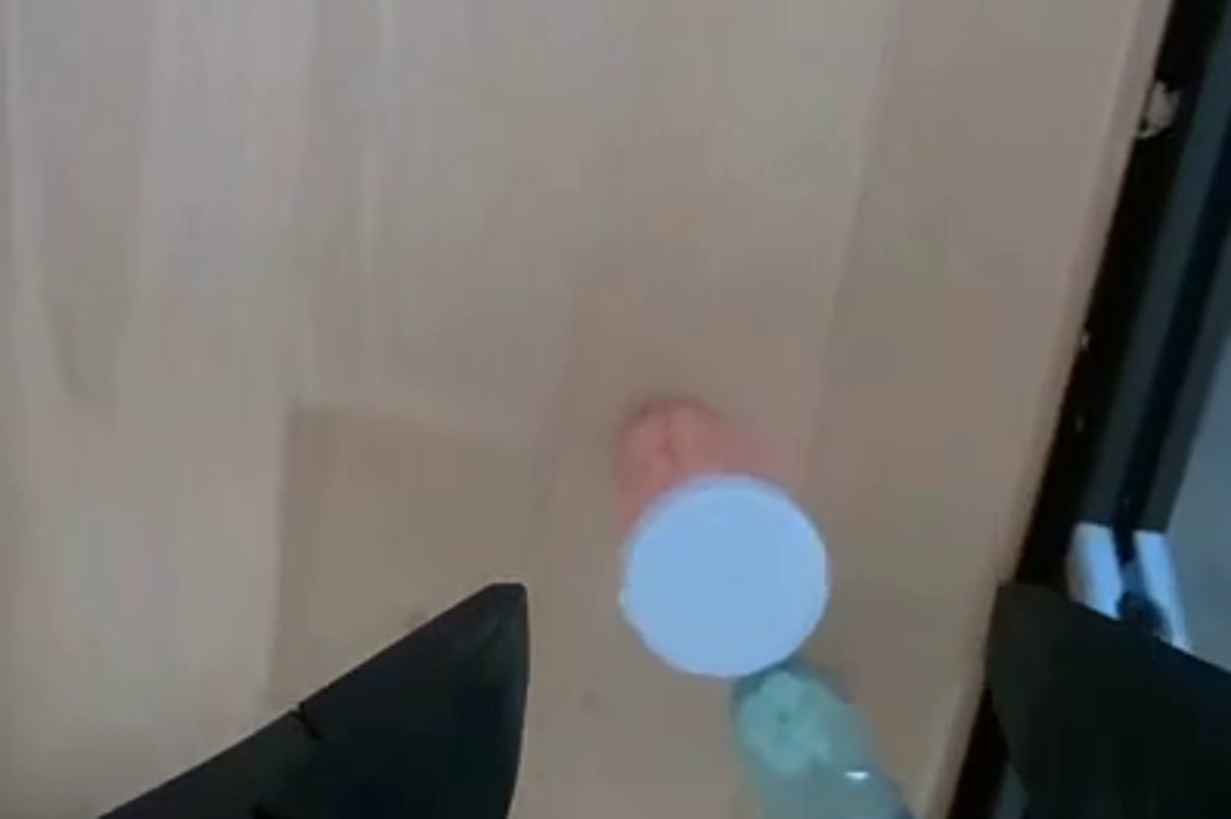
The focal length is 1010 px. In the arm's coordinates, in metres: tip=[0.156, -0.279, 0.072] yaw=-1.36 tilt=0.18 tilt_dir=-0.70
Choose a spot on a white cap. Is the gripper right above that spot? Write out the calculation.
White cap: at (724, 603)
Going straight down, the gripper lands at: (722, 580)
Gap right in the picture ≈ -0.001 m
Gap up in the picture ≈ -0.003 m
Picture right, in the arm's axes = (cos(yaw), sin(yaw)) = (cos(-1.36), sin(-1.36)) = (0.209, -0.978)
Picture up, in the arm's axes = (-sin(yaw), cos(yaw)) = (0.978, 0.209)
Move = gap right · picture right + gap up · picture up = -0.001 · (0.209, -0.978) + (-0.003) · (0.978, 0.209) = (-0.003, 0.000) m
Target = tip + move = (0.156, -0.279) + (-0.003, 0.000) = (0.153, -0.279) m
Distance to move = √((-0.003)² + 0.000²) = 0.003 m
Lined up (within 0.02 m)? 0.003 < 0.02, so yes
